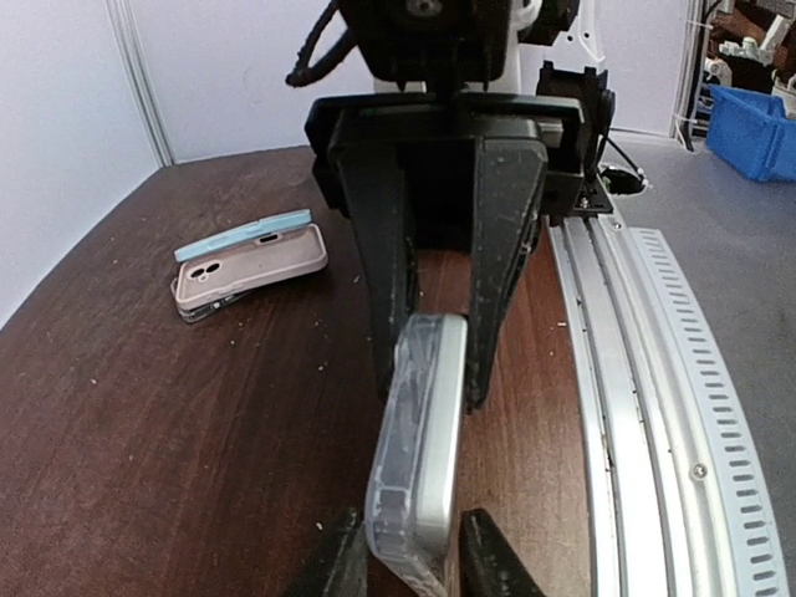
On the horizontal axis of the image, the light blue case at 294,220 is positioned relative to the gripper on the left.
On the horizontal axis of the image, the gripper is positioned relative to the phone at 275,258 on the right.
